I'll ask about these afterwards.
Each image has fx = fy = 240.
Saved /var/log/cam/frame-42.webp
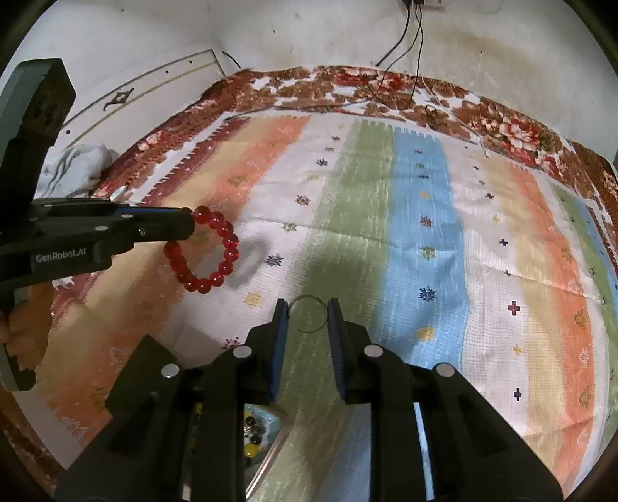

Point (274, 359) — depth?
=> 7.9 centimetres
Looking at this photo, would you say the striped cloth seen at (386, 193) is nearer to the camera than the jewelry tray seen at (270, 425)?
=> no
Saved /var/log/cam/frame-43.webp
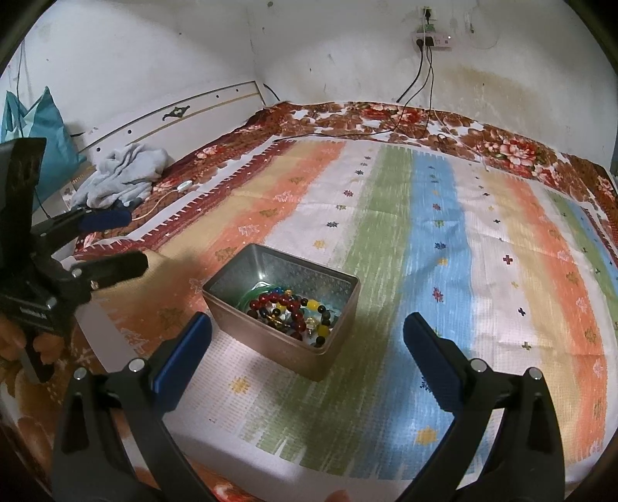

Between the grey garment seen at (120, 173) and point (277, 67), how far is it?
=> 105.9 centimetres
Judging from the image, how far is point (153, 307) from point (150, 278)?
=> 7.0 centimetres
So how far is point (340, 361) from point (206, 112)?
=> 114.9 centimetres
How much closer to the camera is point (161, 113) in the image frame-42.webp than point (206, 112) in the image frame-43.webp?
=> 21.2 centimetres
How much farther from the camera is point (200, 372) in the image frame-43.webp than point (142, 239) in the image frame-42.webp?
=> 10.7 centimetres
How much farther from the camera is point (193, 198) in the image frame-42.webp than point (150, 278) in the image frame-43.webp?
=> 6.9 centimetres
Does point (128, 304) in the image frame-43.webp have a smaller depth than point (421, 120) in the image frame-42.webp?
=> yes
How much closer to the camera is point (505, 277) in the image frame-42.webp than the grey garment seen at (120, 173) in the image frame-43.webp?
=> 26.0 centimetres
